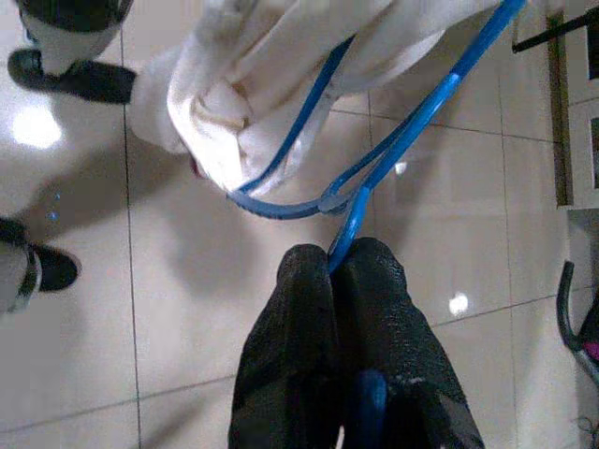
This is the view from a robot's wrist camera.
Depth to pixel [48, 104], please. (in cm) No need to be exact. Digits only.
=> 60
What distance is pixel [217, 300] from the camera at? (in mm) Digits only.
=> 719
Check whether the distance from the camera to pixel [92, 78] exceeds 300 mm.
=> Yep
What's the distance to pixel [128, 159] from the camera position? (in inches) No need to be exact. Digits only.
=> 26
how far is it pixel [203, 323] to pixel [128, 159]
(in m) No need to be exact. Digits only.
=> 0.32
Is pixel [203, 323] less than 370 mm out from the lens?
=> Nope
